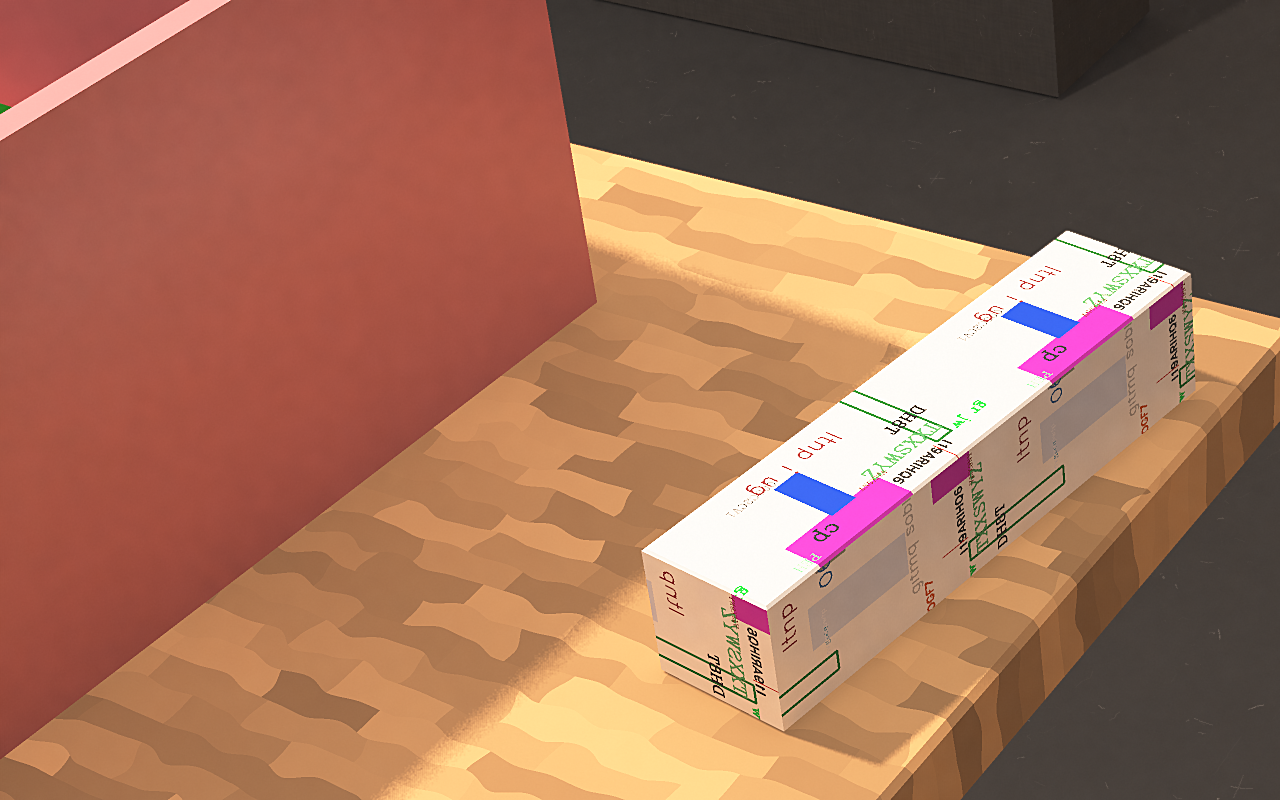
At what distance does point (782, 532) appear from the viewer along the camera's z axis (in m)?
0.824

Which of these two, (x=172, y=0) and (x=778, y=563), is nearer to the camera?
(x=778, y=563)

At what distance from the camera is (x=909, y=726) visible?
0.819 meters

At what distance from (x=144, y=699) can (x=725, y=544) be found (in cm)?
17.7

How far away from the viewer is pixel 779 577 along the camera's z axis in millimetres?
809

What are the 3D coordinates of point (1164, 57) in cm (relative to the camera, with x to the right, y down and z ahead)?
(42.2, -27.6, 247.7)

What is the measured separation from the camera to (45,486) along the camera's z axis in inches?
33.19

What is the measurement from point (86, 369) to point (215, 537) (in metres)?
0.081

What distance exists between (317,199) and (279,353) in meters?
0.047

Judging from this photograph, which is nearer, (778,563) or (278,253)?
(778,563)

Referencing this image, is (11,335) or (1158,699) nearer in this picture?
(11,335)

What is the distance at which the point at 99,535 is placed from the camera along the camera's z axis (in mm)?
864

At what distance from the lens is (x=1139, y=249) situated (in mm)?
2251

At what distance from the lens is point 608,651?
0.862 meters

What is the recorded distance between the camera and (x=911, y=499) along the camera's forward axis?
832 mm

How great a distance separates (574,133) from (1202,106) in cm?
50.3

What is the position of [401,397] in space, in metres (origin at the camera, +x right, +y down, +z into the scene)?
(-0.074, -0.001, 0.949)

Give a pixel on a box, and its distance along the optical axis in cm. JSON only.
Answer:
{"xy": [919, 477], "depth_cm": 83.6}
